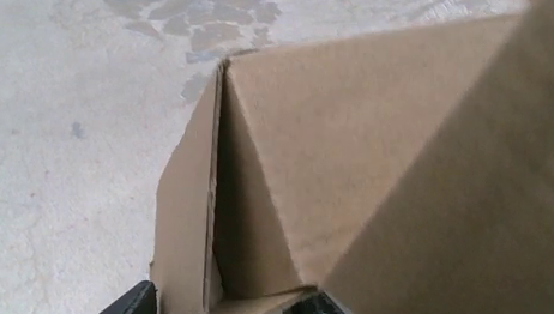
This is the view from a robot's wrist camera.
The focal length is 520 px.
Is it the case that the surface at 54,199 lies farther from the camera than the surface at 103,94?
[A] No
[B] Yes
[A] No

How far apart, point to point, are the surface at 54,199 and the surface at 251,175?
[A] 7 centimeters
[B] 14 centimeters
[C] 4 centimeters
[B] 14 centimeters

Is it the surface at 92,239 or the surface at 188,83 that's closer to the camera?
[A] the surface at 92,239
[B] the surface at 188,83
[A] the surface at 92,239

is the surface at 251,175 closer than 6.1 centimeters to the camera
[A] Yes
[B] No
[B] No

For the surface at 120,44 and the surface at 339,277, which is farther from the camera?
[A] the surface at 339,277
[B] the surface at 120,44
[B] the surface at 120,44

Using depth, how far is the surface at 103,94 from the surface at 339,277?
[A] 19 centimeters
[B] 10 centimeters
[A] 19 centimeters

